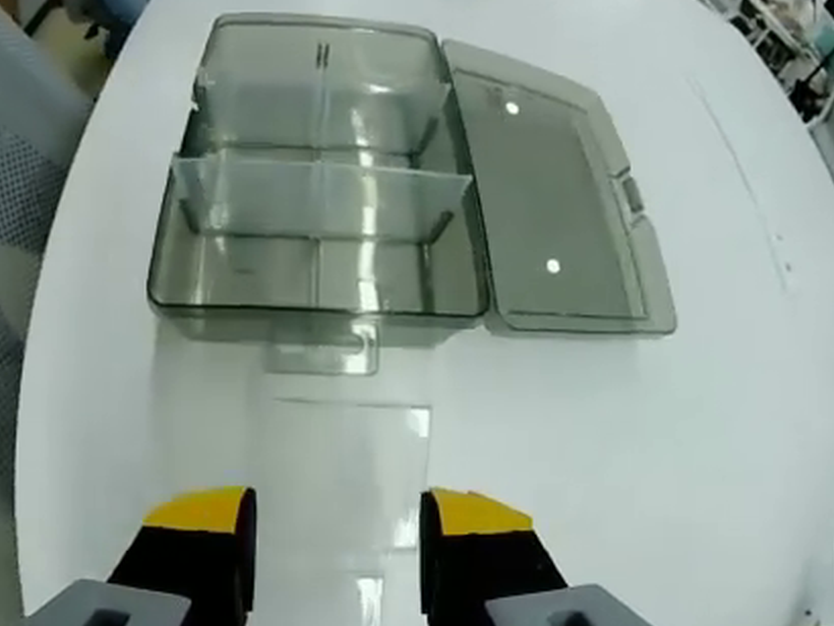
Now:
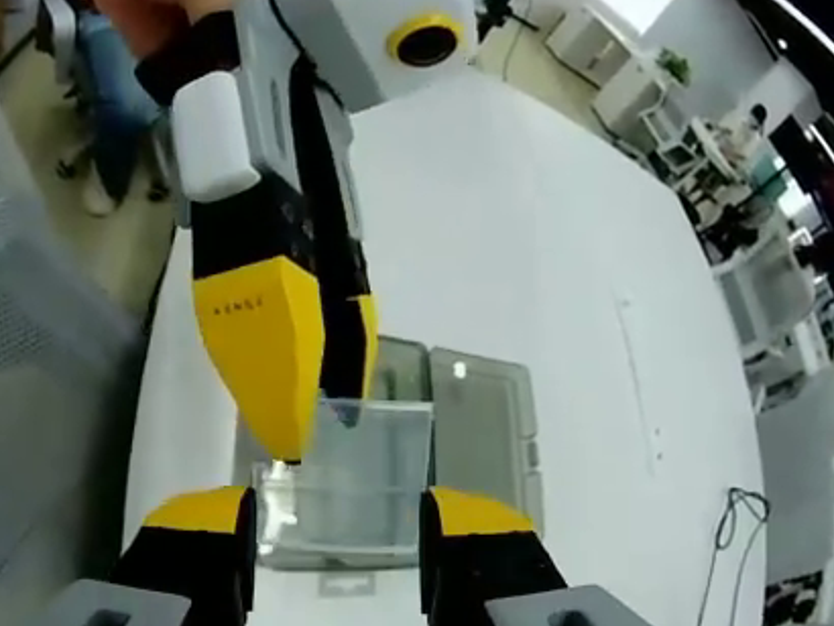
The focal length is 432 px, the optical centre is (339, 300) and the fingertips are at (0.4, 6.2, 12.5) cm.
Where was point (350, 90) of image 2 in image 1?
out of view
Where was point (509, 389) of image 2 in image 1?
[578, 117]
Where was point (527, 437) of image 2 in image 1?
[619, 175]
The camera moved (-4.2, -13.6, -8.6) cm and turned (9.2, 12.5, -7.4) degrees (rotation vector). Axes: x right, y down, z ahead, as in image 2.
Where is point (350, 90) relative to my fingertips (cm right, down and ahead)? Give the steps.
Match in image 1: out of view, so can't triangulate
Depth by eye ≈ 15.4 cm
Right of the camera ≈ 0.5 cm
Down from the camera ≈ -8.2 cm
Offset = (right, down, depth) − fingertips = (0.5, -8.2, 15.4) − (0.4, 6.2, 12.5) = (0.1, -14.4, 2.9) cm
Between the fingers? no
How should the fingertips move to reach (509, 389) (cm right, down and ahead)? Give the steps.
Match in image 1: (578, 117)
Lens distortion: too large to triangulate
Depth by eye ≈ 34.7 cm
Right of the camera ≈ 14.7 cm
Down from the camera ≈ 7.7 cm
Offset = (right, down, depth) − fingertips = (14.7, 7.7, 34.7) − (0.4, 6.2, 12.5) = (14.3, 1.5, 22.2) cm
Between the fingers? no
